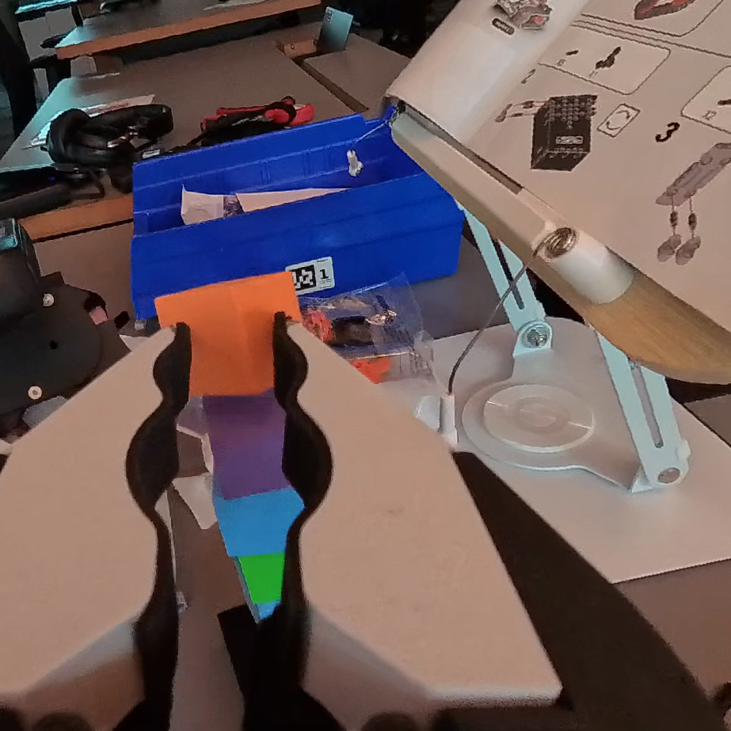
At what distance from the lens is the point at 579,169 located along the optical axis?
0.867ft

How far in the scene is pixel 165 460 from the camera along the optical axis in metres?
0.099

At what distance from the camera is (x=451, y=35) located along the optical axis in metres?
0.340

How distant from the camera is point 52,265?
692mm

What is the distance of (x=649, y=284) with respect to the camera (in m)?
0.231

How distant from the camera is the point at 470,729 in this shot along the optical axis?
0.063 meters

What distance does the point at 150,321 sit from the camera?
53.9 cm

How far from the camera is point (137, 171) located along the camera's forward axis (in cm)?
64.1

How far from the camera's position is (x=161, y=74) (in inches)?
59.14
